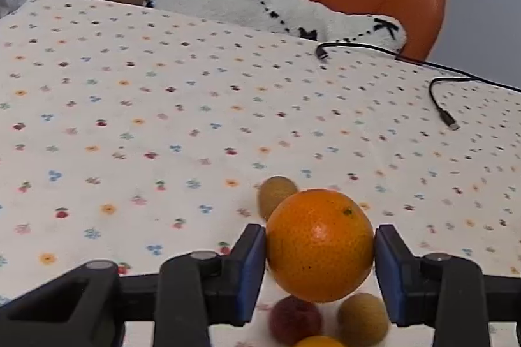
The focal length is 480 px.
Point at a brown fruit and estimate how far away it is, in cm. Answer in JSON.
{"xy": [275, 185], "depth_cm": 26.6}
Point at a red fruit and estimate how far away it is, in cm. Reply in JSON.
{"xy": [293, 320], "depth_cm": 20.0}
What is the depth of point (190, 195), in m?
0.26
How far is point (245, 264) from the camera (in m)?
0.11
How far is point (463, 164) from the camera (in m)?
0.41
